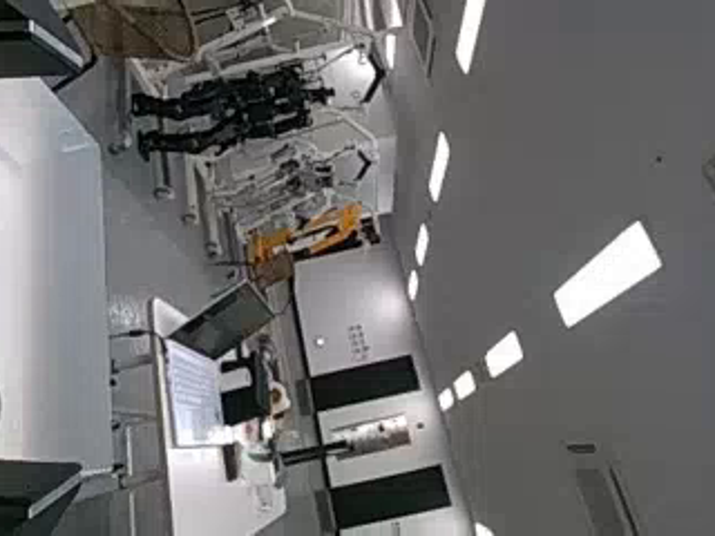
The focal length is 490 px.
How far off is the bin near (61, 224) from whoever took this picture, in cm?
49.0 centimeters
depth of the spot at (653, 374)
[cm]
269.3 centimeters
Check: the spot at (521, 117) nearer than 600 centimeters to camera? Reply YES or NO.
YES
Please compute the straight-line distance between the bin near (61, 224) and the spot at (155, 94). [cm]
325.3 centimeters
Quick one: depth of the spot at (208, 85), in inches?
119.9 inches
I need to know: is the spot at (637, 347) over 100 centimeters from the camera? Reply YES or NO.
YES
